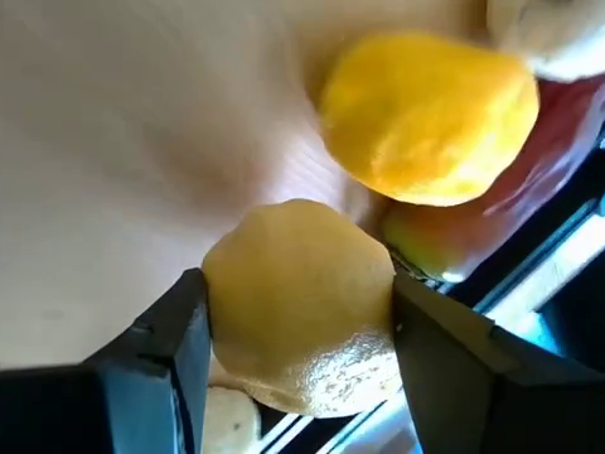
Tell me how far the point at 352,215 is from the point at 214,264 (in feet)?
0.262

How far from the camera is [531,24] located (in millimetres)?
125

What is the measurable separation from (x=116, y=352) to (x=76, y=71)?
0.069 m

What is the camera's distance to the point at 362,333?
9.4cm

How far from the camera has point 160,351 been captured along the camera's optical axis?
0.065 metres

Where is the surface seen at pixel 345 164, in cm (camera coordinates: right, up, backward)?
(1.2, 1.8, -11.8)

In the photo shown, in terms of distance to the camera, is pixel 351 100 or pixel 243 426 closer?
pixel 351 100

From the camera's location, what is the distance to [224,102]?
0.380ft

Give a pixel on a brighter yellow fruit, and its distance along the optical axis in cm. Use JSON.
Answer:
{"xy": [429, 114], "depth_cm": 10.6}

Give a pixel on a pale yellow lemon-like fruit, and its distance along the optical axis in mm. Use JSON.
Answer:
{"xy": [294, 303], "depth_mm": 90}

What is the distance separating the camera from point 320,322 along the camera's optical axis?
90 millimetres

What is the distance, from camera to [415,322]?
0.300ft

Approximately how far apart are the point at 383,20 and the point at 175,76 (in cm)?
6.6

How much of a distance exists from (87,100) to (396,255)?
0.124 m

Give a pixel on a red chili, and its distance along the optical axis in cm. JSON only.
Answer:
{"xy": [566, 139], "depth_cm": 15.7}

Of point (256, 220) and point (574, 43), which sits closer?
point (256, 220)

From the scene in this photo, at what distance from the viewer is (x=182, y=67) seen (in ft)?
0.344

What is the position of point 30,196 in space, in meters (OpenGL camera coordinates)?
(-0.072, 0.008, -0.102)

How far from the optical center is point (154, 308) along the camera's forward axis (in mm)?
82
